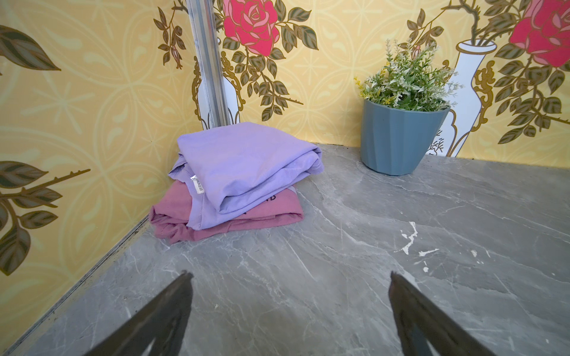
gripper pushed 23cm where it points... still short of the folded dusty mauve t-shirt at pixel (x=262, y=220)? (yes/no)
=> No
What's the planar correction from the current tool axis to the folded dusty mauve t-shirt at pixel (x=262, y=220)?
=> 3.5cm left and 9.9cm down
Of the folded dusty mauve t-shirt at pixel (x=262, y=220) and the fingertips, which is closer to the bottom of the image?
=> The fingertips
